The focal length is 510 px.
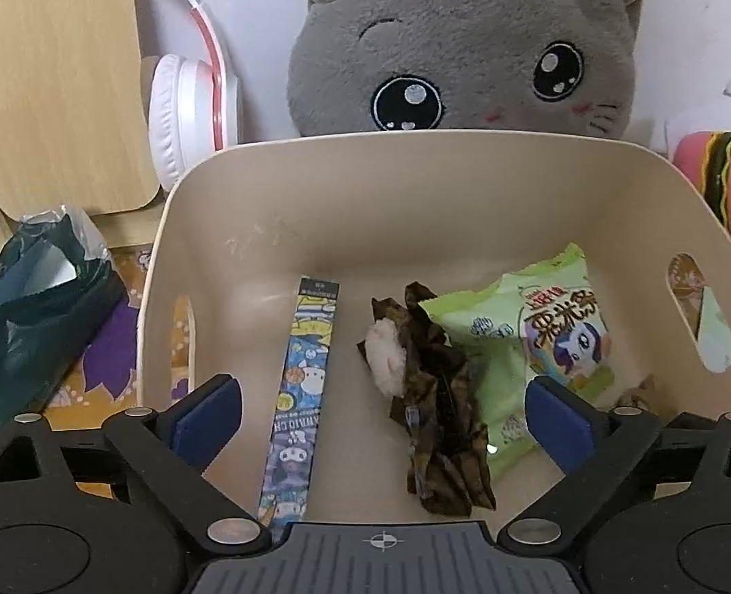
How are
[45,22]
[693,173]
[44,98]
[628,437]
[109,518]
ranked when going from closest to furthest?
1. [109,518]
2. [628,437]
3. [45,22]
4. [44,98]
5. [693,173]

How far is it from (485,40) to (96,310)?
0.952 ft

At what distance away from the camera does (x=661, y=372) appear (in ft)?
0.968

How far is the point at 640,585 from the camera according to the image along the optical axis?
4.8 centimetres

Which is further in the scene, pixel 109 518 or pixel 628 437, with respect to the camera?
pixel 628 437

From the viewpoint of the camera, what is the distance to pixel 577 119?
324 millimetres

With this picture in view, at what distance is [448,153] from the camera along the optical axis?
0.264 m

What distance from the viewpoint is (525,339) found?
243 mm

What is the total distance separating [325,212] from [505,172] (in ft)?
0.346

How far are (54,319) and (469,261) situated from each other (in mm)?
265

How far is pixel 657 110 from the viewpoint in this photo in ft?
1.385

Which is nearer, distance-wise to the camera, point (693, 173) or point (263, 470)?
point (263, 470)

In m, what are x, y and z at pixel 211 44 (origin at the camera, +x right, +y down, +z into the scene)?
(-0.090, -0.144, 0.260)

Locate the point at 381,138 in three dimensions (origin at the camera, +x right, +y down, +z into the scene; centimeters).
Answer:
(0.8, -8.0, 25.0)

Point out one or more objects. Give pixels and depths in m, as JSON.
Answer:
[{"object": "dark green tissue pack", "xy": [17, 333], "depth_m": 0.246}, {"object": "green snack packet", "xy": [551, 333], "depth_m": 0.246}, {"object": "grey cat plush", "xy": [455, 33], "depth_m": 0.262}, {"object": "long cartoon-printed box", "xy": [301, 388], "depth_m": 0.273}, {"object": "cream bin", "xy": [386, 196], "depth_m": 0.280}, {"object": "crumpled brown wrapper", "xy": [440, 409], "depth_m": 0.251}]

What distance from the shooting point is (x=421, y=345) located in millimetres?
263

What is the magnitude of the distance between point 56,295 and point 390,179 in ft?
0.670

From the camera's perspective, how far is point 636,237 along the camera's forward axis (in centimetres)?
30.5
